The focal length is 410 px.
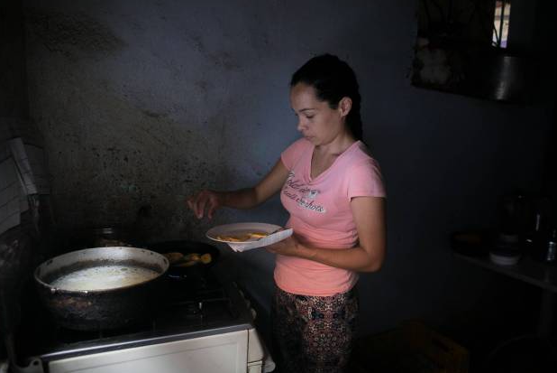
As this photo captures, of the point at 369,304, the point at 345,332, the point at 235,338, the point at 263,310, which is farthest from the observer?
the point at 369,304

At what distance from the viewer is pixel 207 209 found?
5.62ft

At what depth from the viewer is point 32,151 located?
1291 mm

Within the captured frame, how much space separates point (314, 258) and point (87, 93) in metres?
1.09

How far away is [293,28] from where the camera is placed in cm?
196

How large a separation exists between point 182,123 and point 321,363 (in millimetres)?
1136

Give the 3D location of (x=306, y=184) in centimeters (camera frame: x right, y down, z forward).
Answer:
(11, -1, 155)

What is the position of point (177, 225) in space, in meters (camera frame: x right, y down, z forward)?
(-0.46, 0.17, 1.84)

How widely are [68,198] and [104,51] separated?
60 centimetres

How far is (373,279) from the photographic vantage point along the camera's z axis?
249 centimetres

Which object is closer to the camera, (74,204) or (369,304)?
(74,204)

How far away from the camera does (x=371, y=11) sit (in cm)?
215

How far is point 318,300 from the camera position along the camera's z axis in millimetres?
1520

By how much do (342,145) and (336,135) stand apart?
1.9 inches

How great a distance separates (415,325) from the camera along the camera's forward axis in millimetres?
2484

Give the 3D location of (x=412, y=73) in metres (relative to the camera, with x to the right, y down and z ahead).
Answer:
(0.77, -0.65, 2.35)

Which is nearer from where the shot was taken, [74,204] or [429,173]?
[74,204]

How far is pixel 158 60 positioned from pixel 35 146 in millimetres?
604

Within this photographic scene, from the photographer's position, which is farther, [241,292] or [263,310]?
[263,310]

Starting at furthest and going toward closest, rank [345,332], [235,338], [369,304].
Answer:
[369,304], [345,332], [235,338]

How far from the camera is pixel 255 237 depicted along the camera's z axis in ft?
5.00

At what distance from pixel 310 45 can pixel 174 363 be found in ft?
5.05

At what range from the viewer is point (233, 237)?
61.1 inches
